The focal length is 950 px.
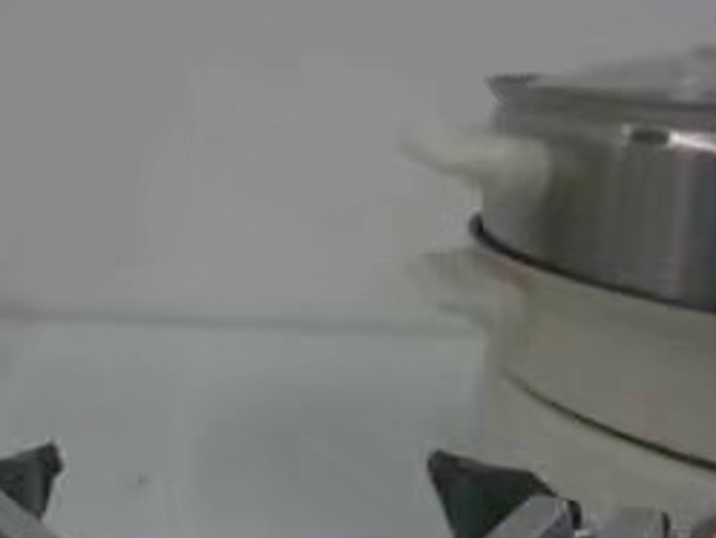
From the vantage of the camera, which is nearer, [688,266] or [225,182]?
[688,266]

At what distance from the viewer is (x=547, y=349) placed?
16.22 inches

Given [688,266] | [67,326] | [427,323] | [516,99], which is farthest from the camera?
[427,323]

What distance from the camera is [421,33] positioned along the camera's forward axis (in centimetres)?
73.5

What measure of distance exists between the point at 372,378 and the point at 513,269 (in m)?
0.278

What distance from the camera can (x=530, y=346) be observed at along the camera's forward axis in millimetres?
422

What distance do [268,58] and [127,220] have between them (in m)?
0.170

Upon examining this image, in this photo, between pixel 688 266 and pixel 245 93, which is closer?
pixel 688 266

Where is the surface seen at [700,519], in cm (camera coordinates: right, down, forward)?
(12.5, 9.2, 37.8)

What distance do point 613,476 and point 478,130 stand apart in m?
0.159

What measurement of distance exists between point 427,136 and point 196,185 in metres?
0.346

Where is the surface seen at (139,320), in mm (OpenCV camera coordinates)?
(-179, 42, 757)

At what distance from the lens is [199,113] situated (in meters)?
0.731

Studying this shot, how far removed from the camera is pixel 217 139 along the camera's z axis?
738 millimetres

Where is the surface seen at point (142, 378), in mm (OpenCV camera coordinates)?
(-151, 76, 647)

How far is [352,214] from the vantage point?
764 mm

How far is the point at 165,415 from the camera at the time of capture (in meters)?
0.597

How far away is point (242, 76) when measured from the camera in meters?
0.728

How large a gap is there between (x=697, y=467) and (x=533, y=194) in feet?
0.396

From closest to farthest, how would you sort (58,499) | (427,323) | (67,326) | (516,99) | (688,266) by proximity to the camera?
1. (688,266)
2. (516,99)
3. (58,499)
4. (67,326)
5. (427,323)

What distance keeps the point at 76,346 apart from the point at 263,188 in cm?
19.2

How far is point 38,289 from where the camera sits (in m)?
0.750

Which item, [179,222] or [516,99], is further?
[179,222]
